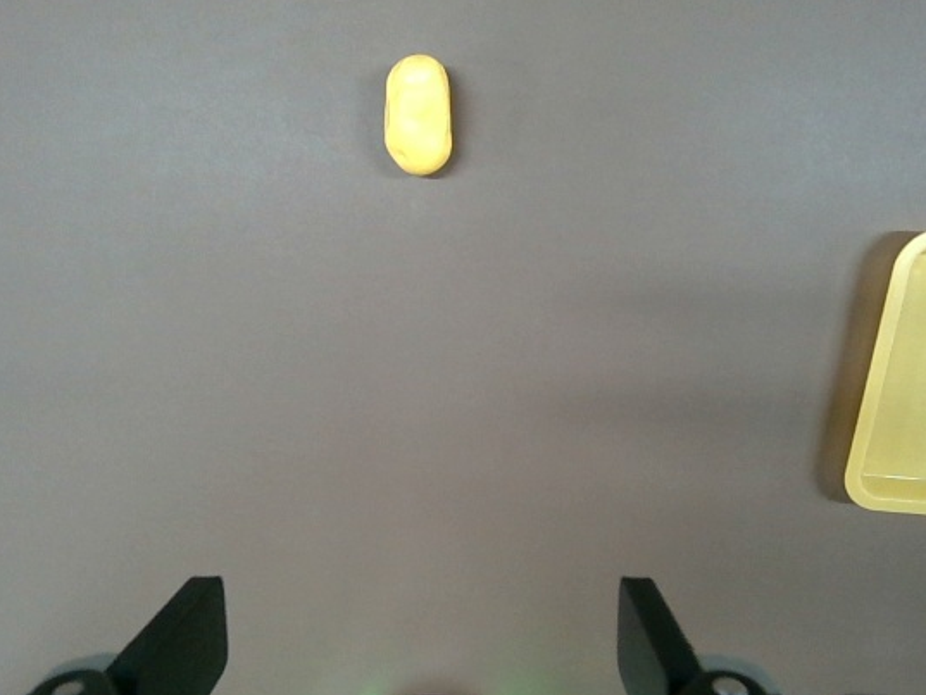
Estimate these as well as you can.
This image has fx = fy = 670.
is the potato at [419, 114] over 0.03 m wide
Yes.

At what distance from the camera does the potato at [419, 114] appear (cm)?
50.9 cm.

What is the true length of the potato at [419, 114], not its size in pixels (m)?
0.088 m.

